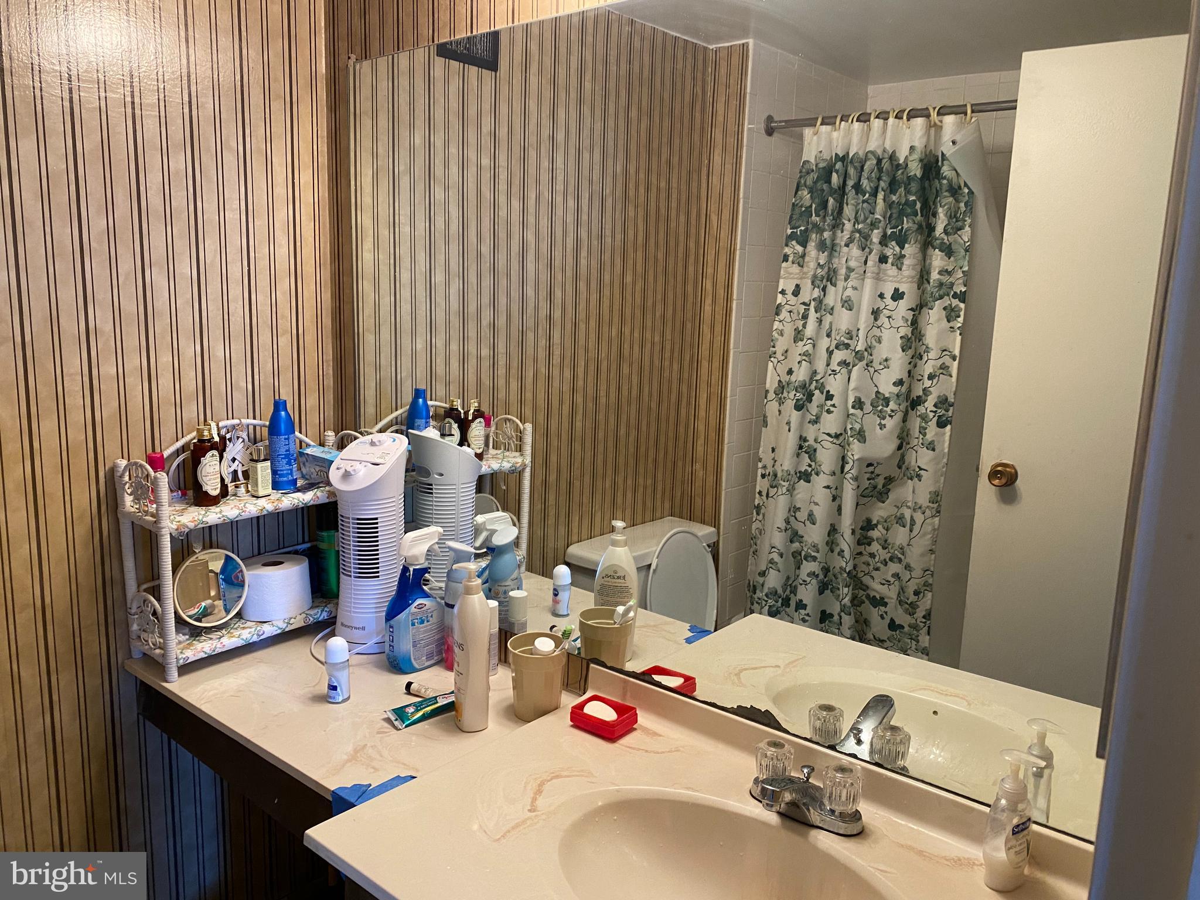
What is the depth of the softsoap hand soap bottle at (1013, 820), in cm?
109.8
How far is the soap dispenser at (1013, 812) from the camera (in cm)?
109.8
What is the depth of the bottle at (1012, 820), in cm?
109.8
